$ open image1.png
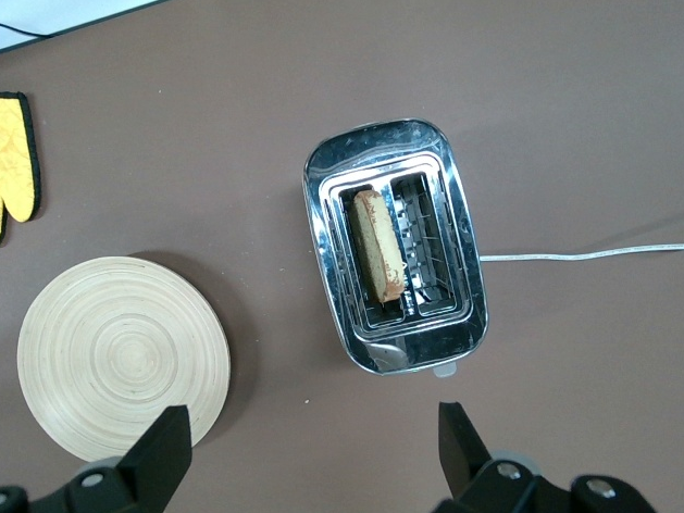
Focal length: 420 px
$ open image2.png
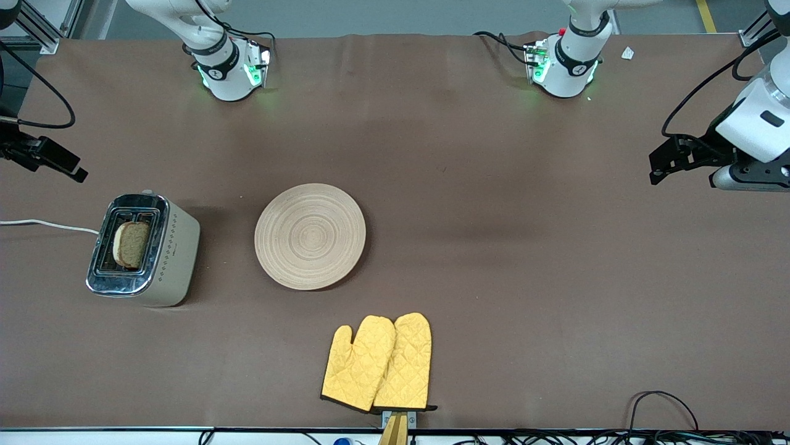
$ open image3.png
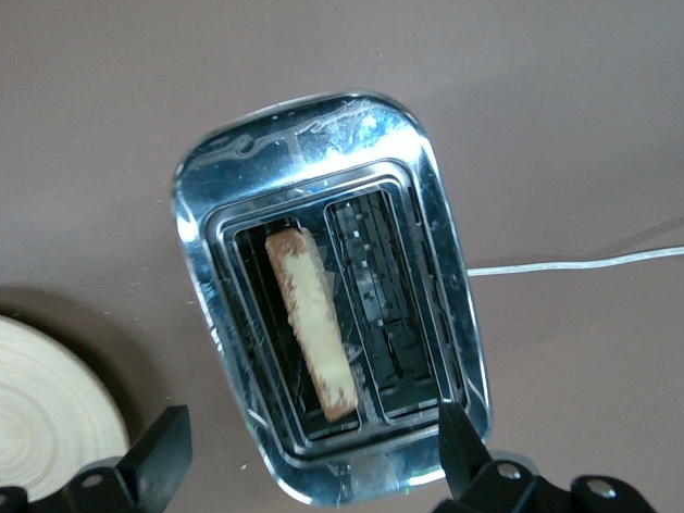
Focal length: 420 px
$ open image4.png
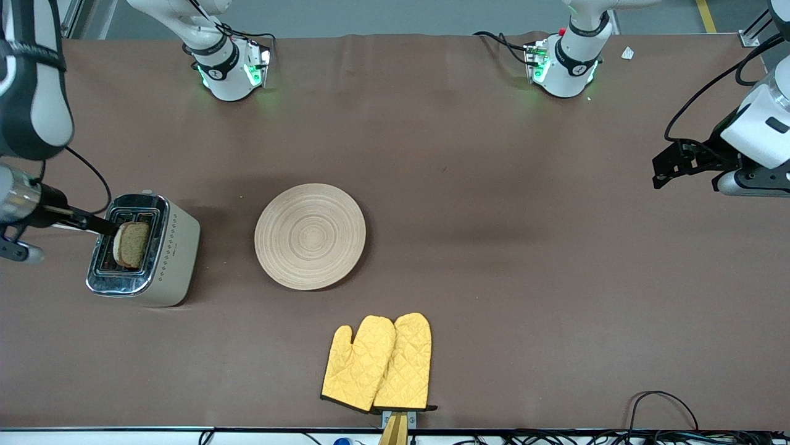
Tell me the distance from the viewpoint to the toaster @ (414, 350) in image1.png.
~416mm
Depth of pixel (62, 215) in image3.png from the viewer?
~404mm
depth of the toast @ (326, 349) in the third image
~217mm
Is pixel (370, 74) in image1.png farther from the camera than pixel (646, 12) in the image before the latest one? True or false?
True
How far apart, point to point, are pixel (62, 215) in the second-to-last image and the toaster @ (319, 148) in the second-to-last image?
~314mm
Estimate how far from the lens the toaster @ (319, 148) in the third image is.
~227mm
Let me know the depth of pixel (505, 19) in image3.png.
~383mm
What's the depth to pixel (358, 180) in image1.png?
~413mm
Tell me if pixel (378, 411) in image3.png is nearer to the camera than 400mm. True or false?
True
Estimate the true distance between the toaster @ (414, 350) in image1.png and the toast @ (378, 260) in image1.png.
~101mm
